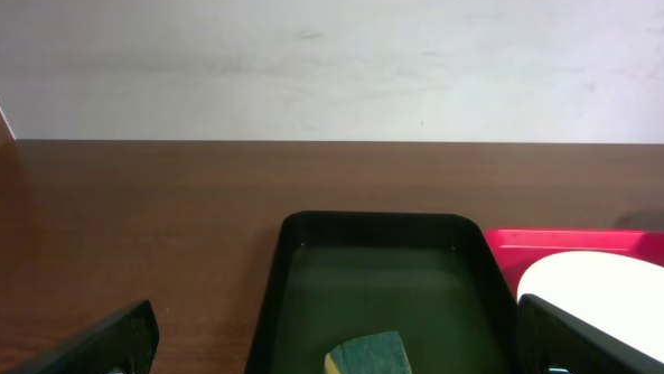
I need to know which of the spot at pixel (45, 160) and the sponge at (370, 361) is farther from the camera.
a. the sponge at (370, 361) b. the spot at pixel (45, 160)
b.
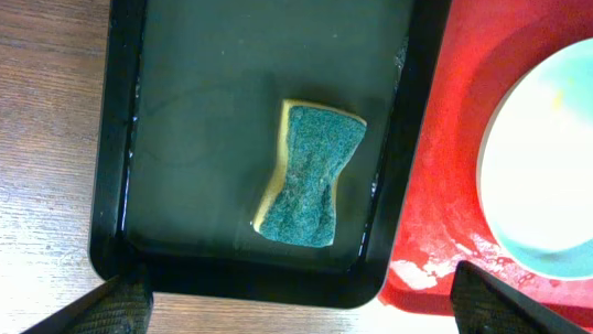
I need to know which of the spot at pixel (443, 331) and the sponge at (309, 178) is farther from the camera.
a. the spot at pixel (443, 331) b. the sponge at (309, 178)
a.
